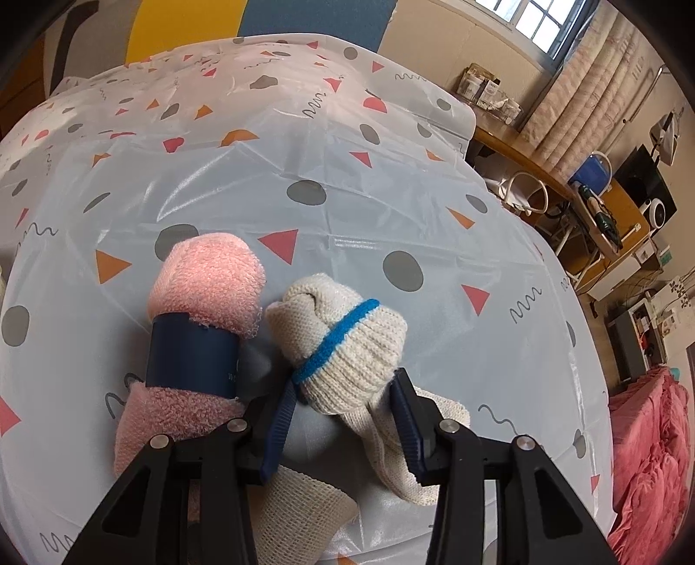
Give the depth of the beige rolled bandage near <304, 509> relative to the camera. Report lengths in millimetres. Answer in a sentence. From the lens, the beige rolled bandage near <304, 509> is about 67 mm away.
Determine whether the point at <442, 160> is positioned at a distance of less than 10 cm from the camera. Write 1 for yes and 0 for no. 0
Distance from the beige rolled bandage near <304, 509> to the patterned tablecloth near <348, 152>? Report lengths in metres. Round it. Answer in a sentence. Between the patterned tablecloth near <348, 152> and the beige rolled bandage near <304, 509>, the distance is 0.27 m.
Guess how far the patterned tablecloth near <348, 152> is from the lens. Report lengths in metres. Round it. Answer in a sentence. The range from the camera to the patterned tablecloth near <348, 152> is 0.23 m.
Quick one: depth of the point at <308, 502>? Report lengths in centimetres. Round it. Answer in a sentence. The point at <308, 502> is at a depth of 7 cm.
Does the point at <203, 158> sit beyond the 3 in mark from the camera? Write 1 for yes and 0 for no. 1
